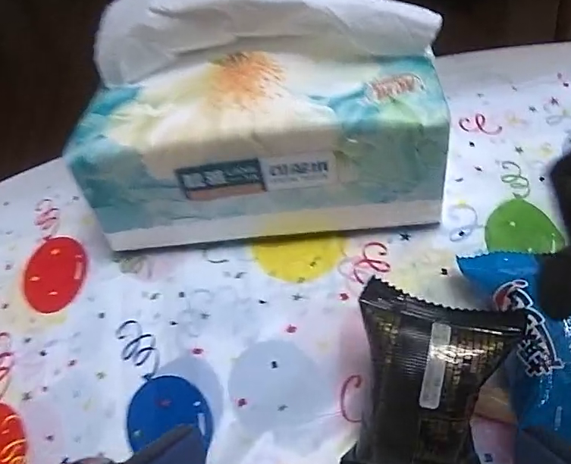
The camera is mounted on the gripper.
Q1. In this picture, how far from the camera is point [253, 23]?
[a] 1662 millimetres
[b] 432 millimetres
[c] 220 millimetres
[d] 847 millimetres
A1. [c]

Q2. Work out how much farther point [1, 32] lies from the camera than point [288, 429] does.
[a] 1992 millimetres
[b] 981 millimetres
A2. [a]

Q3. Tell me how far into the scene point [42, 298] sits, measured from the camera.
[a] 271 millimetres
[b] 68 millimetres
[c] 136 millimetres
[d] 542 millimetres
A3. [a]

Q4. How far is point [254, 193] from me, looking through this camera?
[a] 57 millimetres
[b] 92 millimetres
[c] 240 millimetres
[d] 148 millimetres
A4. [c]

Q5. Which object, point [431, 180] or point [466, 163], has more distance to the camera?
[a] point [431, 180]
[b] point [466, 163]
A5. [b]

